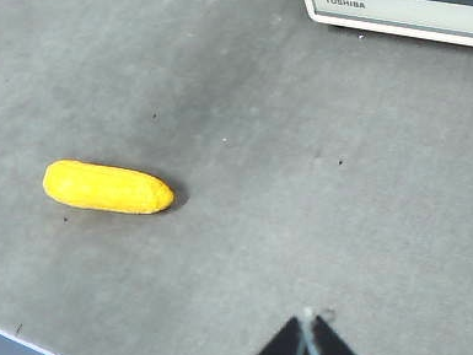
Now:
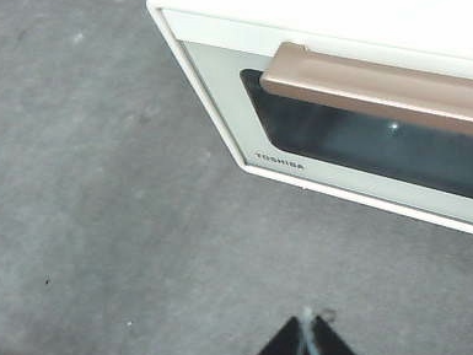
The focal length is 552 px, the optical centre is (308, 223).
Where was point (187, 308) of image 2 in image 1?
[269, 126]
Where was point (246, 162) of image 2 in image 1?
[315, 11]
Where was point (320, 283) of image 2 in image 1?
[375, 102]
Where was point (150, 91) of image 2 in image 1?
out of view
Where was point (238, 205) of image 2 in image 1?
[306, 53]
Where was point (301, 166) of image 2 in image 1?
[362, 4]
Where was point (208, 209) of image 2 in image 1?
[281, 57]
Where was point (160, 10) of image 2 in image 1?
out of view
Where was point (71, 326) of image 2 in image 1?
[177, 144]
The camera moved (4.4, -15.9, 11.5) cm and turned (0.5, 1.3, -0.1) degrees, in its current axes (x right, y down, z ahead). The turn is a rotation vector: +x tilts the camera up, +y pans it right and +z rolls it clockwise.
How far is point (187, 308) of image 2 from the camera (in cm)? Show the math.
Same point in image 1: (269, 126)
Lens distortion: small
Corrected for the turn = (269, 126) rotated by (-0.5, -1.3, 0.1) degrees = (257, 131)
Disparity in y = 131 − 308 = -177 px
Pixels from centre = 131 − 223 = -92 px
Depth = (focal length × move down − pixels from centre × move ahead) ÷ disparity = (552 × (-15.9) − (-92) × 11.5) ÷ (-177) = (-8776.8 − (-1058)) ÷ (-177) = -7718.8 ÷ (-177) = 43.6 cm
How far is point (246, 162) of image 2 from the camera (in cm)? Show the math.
Same point in image 1: (315, 11)
Lens distortion: small
Corrected for the turn = (315, 11) rotated by (-0.5, -1.3, 0.1) degrees = (303, 17)
Disparity in y = 17 − 162 = -145 px
Pixels from centre = 17 − 223 = -206 px
Depth = (focal length × move down − pixels from centre × move ahead) ÷ disparity = (552 × (-15.9) − (-206) × 11.5) ÷ (-145) = (-8776.8 − (-2369)) ÷ (-145) = -6407.8 ÷ (-145) = 44.2 cm
